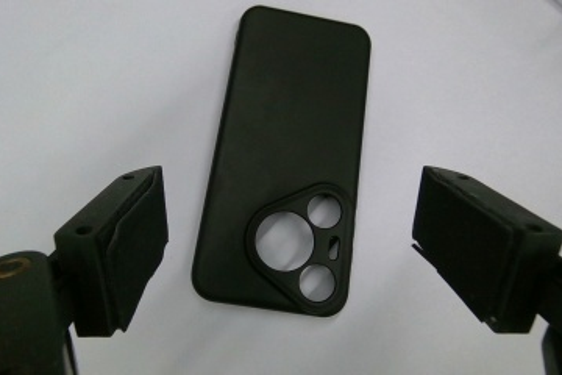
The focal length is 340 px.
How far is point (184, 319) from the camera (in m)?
0.168
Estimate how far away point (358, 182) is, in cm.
18.4
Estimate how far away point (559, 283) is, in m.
0.068
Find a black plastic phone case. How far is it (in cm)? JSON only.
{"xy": [289, 136], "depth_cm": 18.3}
